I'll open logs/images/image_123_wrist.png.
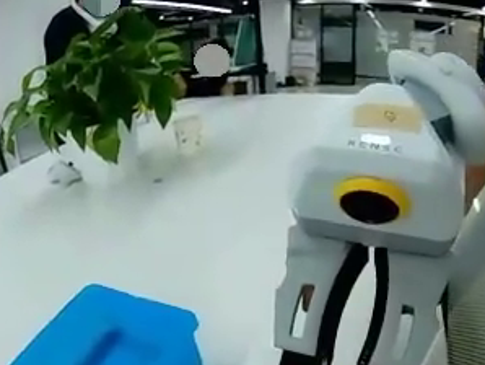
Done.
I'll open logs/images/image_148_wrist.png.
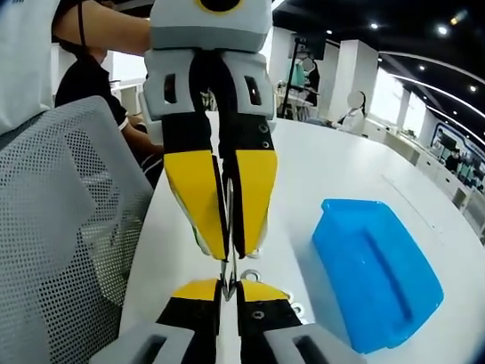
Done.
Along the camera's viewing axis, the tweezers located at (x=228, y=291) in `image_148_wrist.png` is 4 inches out.
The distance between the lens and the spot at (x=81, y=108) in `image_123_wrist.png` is 22 inches.
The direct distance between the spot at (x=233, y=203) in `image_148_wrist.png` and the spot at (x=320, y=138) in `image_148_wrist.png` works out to 25 inches.
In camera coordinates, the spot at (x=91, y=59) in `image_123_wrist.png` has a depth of 22 inches.
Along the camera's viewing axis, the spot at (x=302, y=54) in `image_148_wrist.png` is 63 inches out.
